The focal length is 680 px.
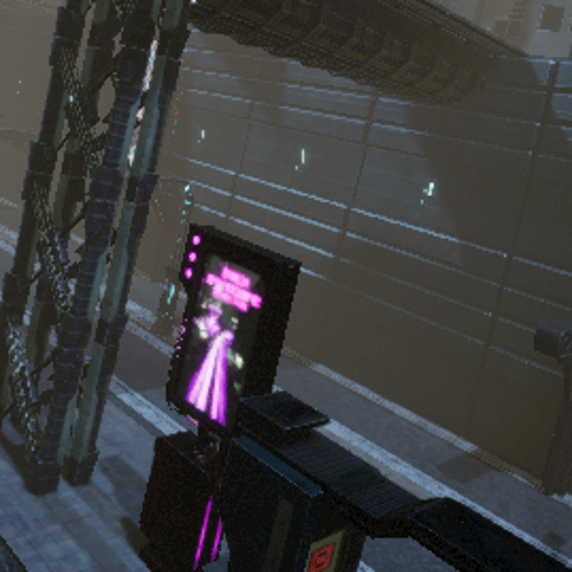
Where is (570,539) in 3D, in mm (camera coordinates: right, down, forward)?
(6727, 5837, 18724)

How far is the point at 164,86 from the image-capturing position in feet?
42.5

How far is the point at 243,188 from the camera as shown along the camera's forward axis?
28613 mm

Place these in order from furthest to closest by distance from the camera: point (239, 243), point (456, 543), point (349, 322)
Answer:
point (349, 322) > point (239, 243) > point (456, 543)

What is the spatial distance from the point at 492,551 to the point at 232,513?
367cm

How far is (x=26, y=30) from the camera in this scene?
1595 inches

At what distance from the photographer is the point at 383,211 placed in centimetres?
2462

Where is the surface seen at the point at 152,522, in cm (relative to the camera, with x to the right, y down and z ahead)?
(-248, 410, 1302)

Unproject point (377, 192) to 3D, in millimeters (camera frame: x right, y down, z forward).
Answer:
(3205, -3500, 24751)

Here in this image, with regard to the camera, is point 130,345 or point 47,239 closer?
point 47,239

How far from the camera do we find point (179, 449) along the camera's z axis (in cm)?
1256

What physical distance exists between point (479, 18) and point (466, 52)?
1914 centimetres

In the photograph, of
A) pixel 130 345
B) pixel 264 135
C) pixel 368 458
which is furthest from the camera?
pixel 264 135

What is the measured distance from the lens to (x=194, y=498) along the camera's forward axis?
12.3 meters

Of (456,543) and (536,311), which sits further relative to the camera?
(536,311)

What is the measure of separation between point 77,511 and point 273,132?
58.4 feet

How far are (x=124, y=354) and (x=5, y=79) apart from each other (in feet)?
95.9

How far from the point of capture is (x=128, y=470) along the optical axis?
52.2ft

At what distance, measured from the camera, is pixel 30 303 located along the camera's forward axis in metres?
24.6

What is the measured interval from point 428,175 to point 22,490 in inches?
624

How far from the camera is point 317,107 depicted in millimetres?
25996

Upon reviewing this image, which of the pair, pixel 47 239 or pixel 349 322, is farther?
pixel 349 322

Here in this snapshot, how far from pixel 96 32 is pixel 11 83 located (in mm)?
32187
